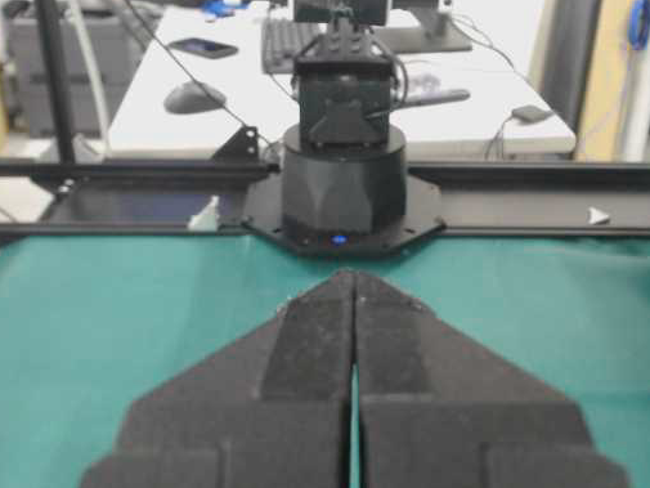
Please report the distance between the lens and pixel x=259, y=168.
95.7 centimetres.
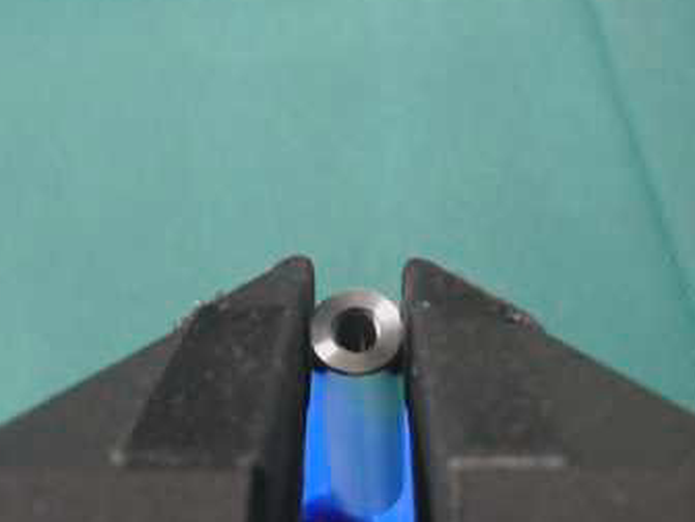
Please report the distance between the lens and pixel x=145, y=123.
31.4 centimetres.
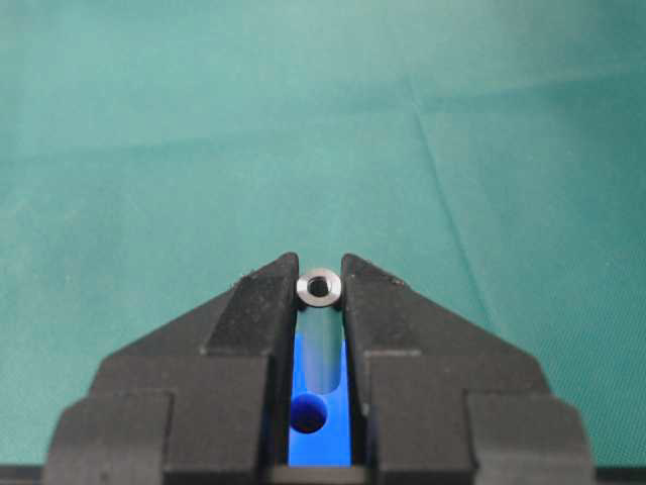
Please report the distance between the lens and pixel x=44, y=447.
25.6 centimetres.
